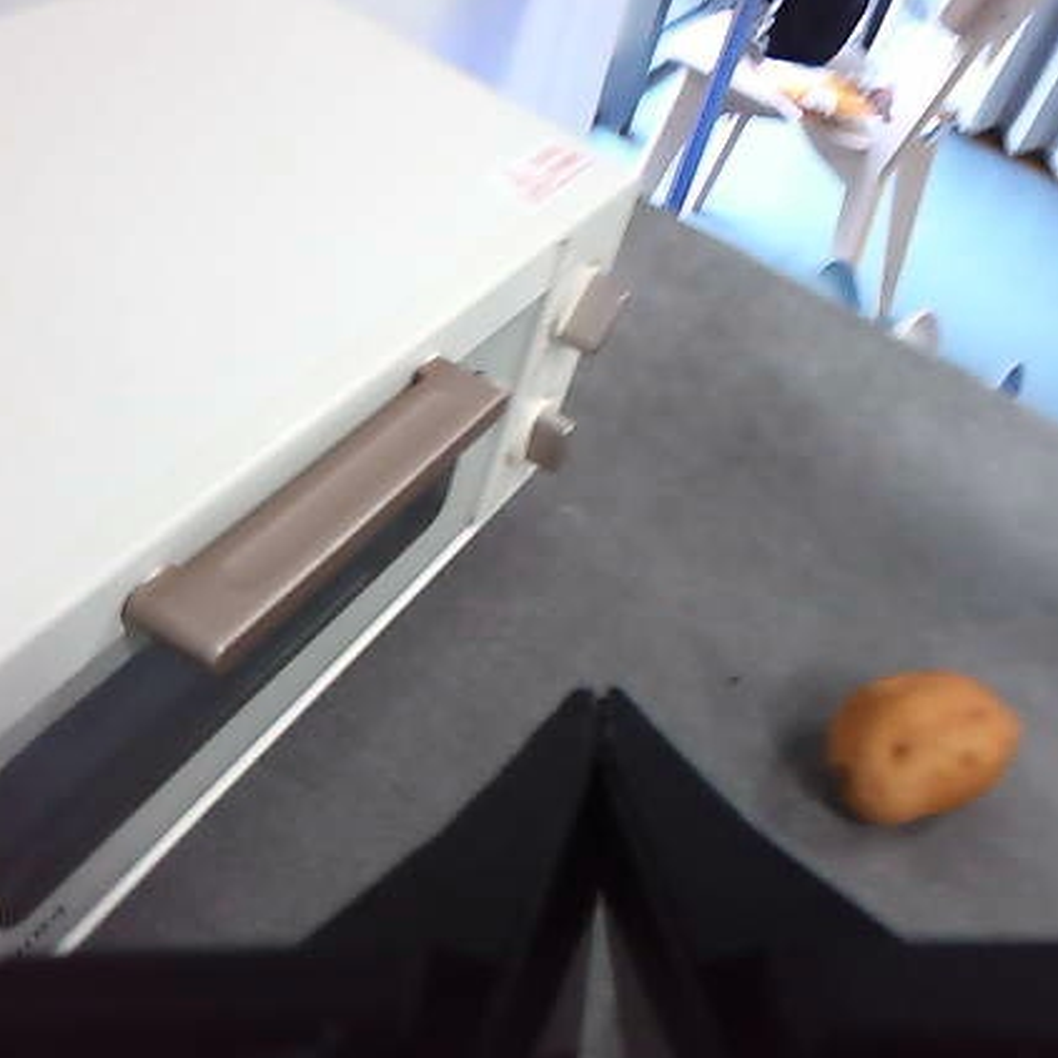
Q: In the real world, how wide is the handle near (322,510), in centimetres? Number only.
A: 2.7
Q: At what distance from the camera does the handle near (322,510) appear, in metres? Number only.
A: 0.303
